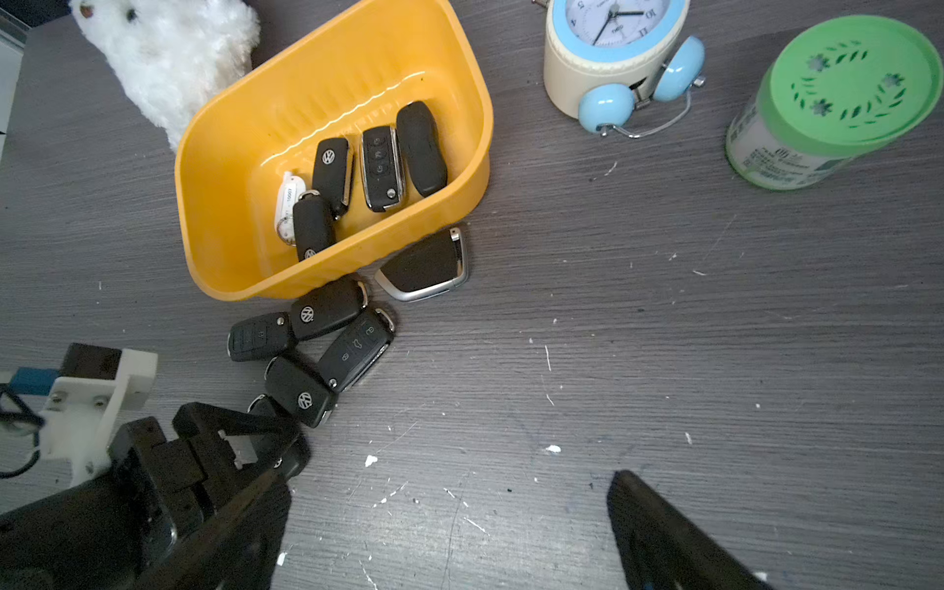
Operator: Tapping the green container @ (x=850, y=87) on its right edge sends it which way, away from the centre or toward the centre of the image?
Robot: toward the centre
Operator: With columns numbered from the left edge, is the column shift that would bring the green container @ (x=850, y=87) to the centre positive or negative?
Robot: negative
